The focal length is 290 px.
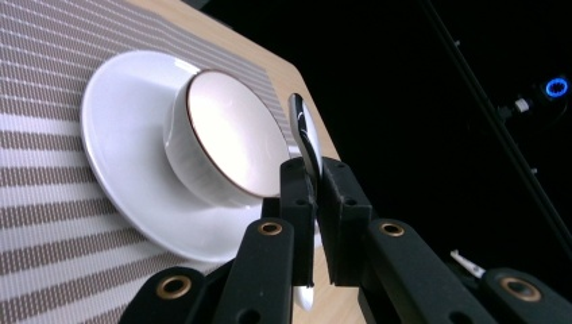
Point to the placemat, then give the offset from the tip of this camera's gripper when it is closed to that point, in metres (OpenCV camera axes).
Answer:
(46,223), offset (-0.144, 0.027, 0.049)

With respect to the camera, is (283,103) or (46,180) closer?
(46,180)

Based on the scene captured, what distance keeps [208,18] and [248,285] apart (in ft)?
1.497

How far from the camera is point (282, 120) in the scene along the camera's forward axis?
18.57 inches

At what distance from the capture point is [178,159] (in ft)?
0.668

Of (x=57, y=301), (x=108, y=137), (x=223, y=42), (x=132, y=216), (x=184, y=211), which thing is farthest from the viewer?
(x=223, y=42)

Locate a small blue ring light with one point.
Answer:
(556, 87)

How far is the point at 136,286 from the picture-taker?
7.31 inches

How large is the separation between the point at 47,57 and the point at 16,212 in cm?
11.5

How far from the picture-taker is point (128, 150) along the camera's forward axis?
21.9 cm

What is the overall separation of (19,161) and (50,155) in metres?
0.016

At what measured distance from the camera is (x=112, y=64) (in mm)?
225

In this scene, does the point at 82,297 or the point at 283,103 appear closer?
the point at 82,297

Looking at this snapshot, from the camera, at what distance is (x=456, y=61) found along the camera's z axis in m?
1.141

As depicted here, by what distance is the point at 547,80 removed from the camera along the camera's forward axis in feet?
3.335

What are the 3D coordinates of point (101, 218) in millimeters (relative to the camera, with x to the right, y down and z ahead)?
(-119, 36, 187)

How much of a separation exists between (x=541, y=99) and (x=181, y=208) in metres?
1.290

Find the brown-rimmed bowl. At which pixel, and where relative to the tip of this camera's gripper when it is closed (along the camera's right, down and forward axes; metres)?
(230, 138), offset (-0.060, -0.029, 0.147)

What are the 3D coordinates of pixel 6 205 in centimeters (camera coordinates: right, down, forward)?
(-14.7, 2.3, 15.2)

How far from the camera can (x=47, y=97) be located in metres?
0.193
